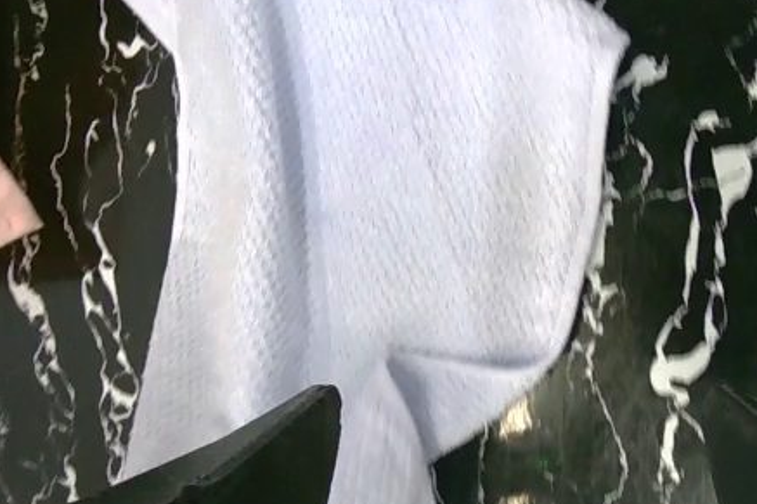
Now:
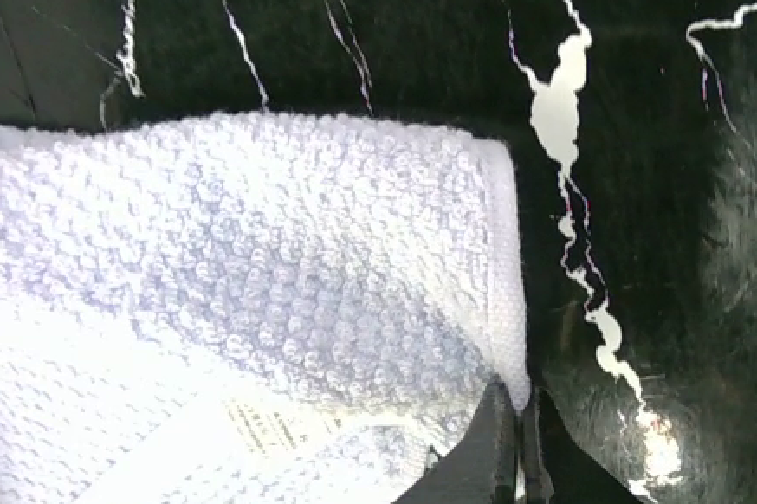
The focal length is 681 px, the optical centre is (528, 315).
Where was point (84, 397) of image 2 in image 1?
[485, 23]
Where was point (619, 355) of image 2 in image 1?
out of view
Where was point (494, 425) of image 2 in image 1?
on the gripper
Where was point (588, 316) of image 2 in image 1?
out of view
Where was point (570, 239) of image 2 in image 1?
out of view
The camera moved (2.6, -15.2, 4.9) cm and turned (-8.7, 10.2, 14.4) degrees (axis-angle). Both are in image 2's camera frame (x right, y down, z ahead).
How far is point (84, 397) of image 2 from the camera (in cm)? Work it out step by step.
Same point in image 1: (485, 23)
Lens distortion: small
Corrected for the turn = (485, 23) rotated by (8.7, -10.2, -14.4) degrees = (257, -84)
Disparity in y = -84 - 397 = -481 px
Pixels from centre = -84 - 315 = -399 px
Depth = (focal length * move down - pixels from centre * move ahead) / disparity = (681 * (-15.2) - (-399) * 4.9) / (-481) = (-10351.2 - (-1955.1)) / (-481) = -8396.1 / (-481) = 17.5 cm
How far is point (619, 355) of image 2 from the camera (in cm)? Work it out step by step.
Same point in image 1: out of view, so can't triangulate
Depth by eye: about 16.6 cm
